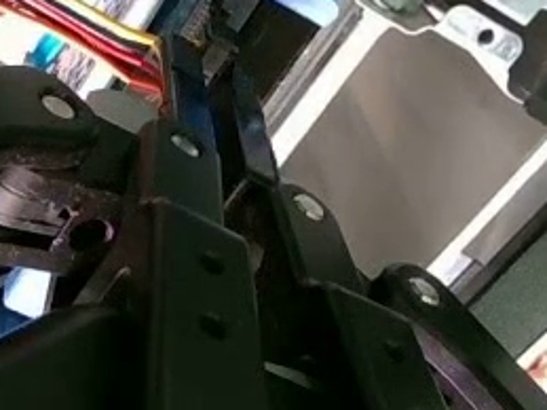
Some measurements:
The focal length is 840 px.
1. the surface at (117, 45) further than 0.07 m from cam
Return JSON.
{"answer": true}
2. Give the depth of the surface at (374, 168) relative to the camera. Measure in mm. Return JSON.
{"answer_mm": 267}
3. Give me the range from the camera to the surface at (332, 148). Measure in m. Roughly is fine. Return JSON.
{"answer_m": 0.30}
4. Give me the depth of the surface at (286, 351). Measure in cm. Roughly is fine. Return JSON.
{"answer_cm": 11}
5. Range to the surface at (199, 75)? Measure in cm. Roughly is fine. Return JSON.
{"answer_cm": 15}
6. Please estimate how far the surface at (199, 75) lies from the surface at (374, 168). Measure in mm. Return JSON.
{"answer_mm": 128}
